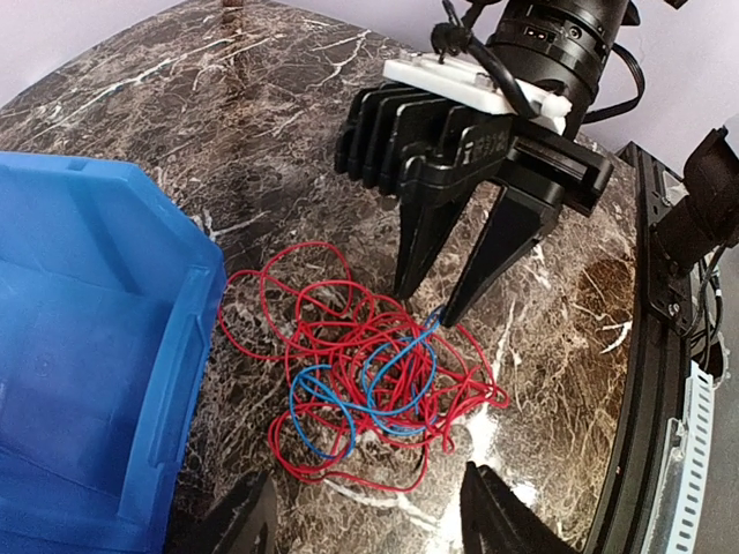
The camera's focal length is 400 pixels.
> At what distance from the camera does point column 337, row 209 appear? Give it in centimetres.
Its depth is about 29.6 cm.
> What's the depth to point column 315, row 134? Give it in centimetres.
The depth is 33.8 cm.
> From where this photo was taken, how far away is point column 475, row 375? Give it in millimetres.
245 mm, roughly.
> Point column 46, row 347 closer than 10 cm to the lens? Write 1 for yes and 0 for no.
0
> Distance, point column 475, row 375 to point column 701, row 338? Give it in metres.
Roughly 0.281 m in a straight line.
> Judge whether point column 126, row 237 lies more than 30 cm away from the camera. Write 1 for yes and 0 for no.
0
